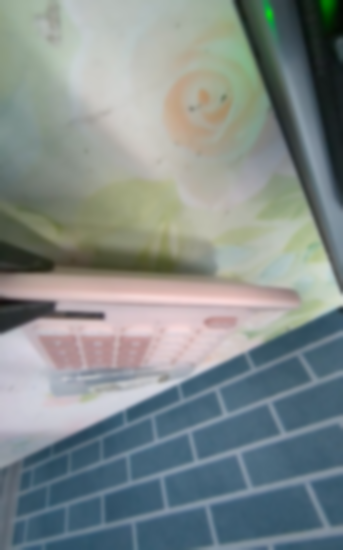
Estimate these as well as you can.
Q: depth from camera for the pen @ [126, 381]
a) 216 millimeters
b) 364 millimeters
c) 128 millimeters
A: a
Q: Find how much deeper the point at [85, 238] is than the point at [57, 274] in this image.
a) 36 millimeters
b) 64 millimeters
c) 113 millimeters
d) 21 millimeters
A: a
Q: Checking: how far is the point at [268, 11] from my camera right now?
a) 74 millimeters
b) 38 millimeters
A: a
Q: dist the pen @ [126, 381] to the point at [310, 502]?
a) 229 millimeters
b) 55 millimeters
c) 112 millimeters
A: a
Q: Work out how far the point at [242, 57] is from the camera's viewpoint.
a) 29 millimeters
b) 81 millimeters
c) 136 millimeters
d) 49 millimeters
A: b
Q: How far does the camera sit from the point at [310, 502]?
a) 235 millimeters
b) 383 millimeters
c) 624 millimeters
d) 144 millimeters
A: a
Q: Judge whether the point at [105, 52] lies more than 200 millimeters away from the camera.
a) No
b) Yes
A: a
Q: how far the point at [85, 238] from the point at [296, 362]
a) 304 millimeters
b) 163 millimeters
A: a
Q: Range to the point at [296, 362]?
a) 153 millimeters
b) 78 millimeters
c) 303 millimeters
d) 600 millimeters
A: c
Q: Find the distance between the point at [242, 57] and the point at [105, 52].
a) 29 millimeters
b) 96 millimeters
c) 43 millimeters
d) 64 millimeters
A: c
